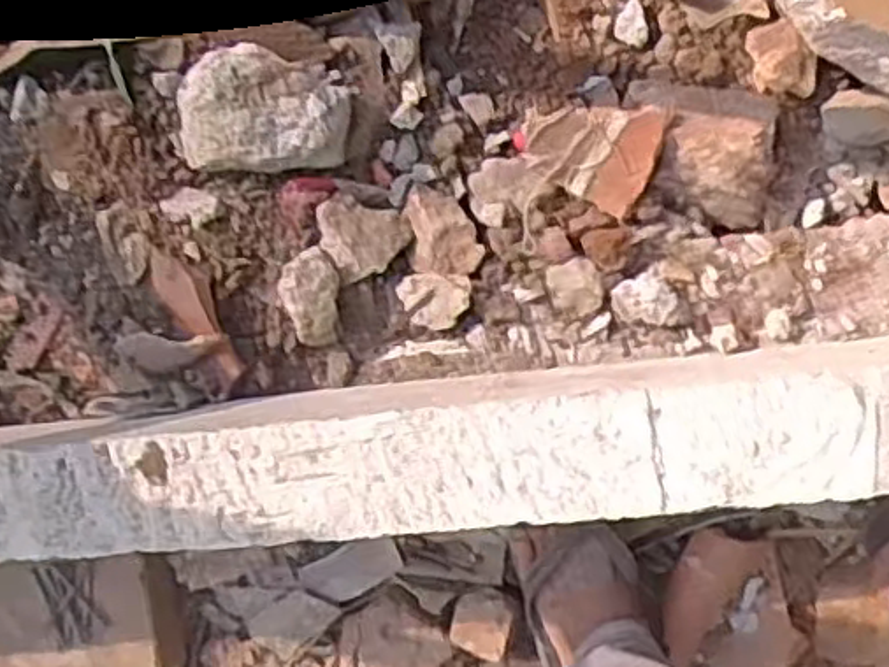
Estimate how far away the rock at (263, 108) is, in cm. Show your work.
Edge pixels: (176, 108), (352, 108)
Actual size: about 11.5 cm
Apparent size = 352 - 176 = 176 px
Focal length: about 1050 px
Distance from the camera = focal length * actual size / apparent size = 1050 * 11.5 / 176 = 68.6 cm
